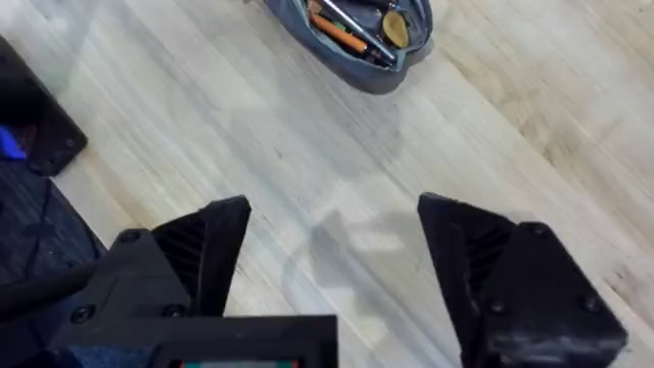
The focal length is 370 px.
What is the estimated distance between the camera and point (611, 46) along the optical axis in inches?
15.55

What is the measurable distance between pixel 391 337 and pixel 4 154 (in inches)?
20.57

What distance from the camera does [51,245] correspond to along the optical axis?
1.425m

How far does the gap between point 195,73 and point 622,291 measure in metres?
0.532

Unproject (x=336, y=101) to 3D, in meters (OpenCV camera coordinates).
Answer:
(0.006, -0.089, 0.431)

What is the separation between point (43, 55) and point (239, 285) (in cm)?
38.9

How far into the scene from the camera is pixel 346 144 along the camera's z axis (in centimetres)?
42.8

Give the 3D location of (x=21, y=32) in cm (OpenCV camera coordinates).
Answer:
(-40.1, -19.0, 48.4)

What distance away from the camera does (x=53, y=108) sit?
46.5cm

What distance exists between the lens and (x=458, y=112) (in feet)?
1.355

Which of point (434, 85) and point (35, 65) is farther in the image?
point (35, 65)

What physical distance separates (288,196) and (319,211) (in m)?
0.040

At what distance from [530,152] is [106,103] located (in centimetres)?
50.4

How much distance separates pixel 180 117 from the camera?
1.489ft

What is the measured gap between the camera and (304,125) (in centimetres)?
43.5

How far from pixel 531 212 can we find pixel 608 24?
8.48 inches

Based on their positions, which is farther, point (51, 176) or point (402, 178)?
point (51, 176)

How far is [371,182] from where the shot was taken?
1.389 ft

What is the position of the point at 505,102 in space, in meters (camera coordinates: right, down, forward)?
(0.190, -0.083, 0.407)

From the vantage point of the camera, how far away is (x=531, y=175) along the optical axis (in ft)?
1.318

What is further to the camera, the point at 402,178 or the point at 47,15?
the point at 47,15
